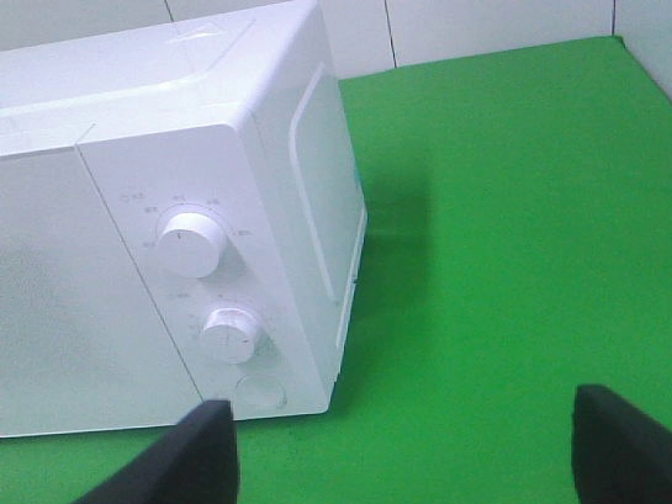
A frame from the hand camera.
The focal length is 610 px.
<question>please estimate depth for the microwave located at column 181, row 203
In metres, please. Round it.</question>
<answer>0.35m</answer>
<question>Straight-line distance, gripper fingertips to the round button located at column 190, row 247? In metres, please. Round it.</question>
<answer>0.27m</answer>
<question>sideways move needed to align with the microwave located at column 181, row 203? In metres, please. Round it.</question>
<answer>0.12m left</answer>
